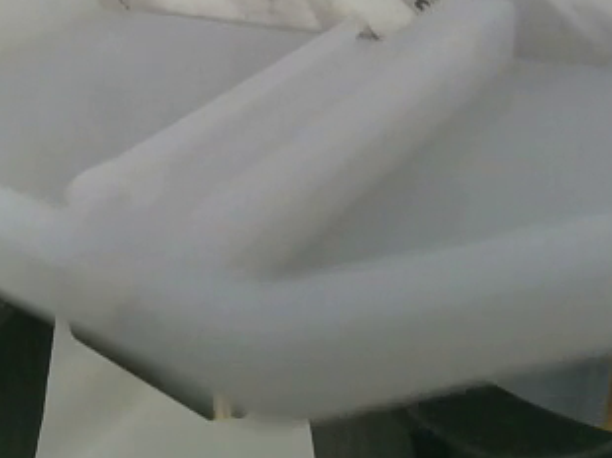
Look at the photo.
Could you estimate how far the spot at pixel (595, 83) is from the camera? 110 millimetres
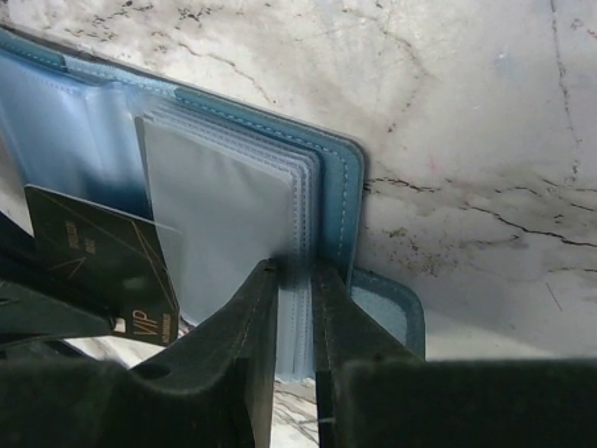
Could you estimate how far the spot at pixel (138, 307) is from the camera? 207 millimetres
